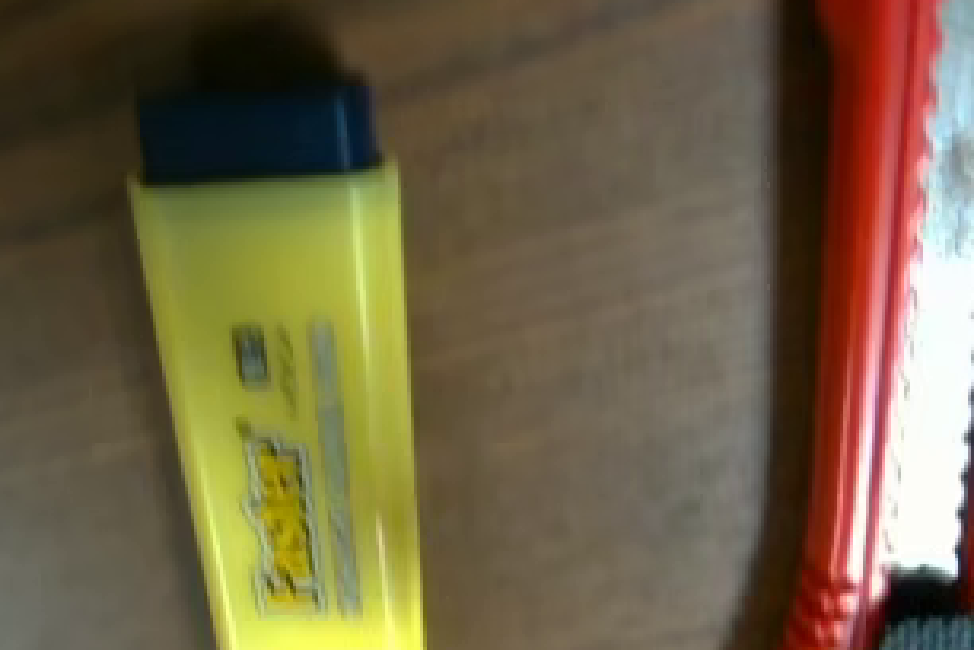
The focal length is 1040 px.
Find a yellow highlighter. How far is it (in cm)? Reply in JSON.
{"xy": [262, 189], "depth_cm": 9.5}
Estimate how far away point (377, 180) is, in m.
0.096
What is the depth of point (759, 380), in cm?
11.6
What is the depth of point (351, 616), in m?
0.118
